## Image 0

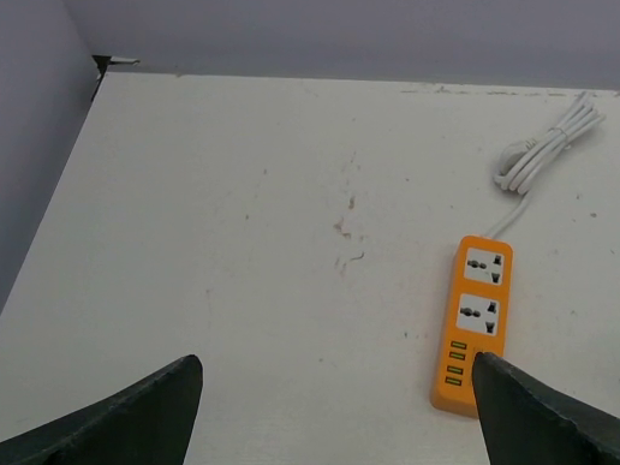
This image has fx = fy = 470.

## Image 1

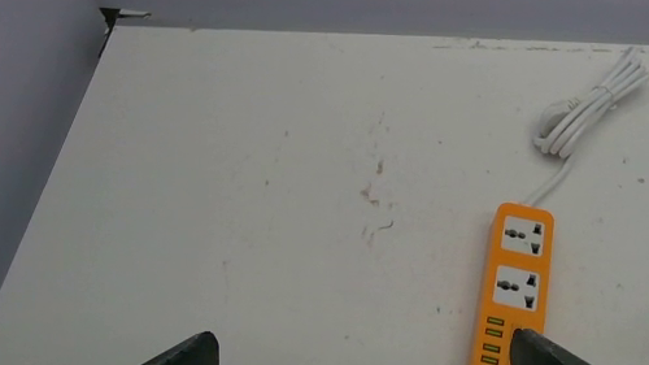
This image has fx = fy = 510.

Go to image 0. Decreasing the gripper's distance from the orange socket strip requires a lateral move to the right.
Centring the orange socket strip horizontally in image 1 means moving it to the left.
